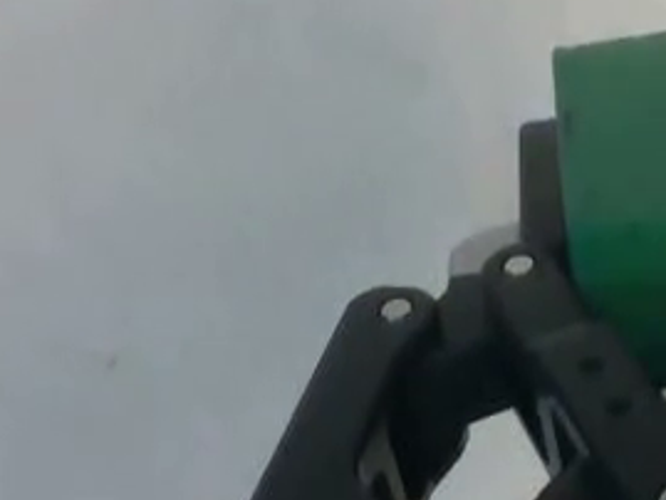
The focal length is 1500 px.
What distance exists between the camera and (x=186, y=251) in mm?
452

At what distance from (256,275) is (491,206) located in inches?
2.91

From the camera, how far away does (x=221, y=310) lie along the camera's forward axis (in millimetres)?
463

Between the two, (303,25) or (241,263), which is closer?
(303,25)

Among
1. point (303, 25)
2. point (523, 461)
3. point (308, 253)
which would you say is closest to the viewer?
point (303, 25)

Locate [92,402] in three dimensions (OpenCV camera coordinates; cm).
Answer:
(-7.5, 4.8, 48.6)

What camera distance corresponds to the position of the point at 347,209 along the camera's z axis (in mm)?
440

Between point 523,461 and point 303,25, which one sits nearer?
point 303,25

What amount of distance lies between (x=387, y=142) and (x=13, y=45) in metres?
0.10

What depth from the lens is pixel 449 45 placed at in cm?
40.9

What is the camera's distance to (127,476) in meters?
0.50

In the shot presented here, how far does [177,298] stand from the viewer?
0.46 metres

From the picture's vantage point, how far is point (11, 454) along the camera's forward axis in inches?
19.65

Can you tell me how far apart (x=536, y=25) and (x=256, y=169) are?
89 mm

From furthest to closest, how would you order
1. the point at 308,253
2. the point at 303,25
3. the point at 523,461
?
the point at 523,461, the point at 308,253, the point at 303,25

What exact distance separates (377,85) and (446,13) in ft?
0.09

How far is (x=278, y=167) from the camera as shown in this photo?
434 millimetres

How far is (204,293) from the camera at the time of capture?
45.9 centimetres

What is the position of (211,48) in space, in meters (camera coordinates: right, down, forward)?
(-0.032, -0.053, 0.415)

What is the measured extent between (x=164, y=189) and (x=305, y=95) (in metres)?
0.05

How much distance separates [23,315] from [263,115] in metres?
0.10

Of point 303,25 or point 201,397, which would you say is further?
point 201,397

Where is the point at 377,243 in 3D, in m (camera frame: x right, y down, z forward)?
(0.013, -0.002, 0.447)
